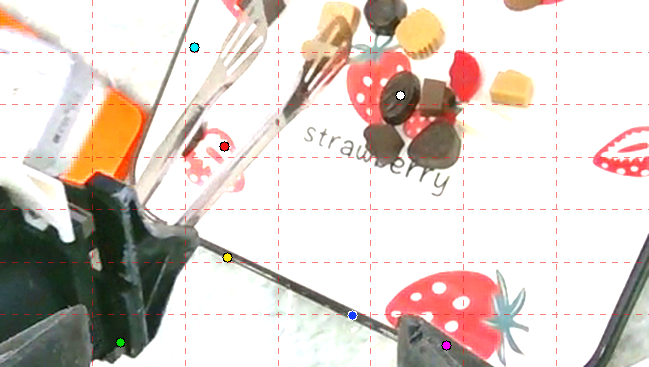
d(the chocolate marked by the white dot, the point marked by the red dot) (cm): 13.9
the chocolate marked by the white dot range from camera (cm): 44.2
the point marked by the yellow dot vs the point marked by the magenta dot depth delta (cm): 34.1
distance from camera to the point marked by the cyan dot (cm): 52.1
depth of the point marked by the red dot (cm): 49.5
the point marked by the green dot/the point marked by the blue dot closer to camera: point marked by the green dot
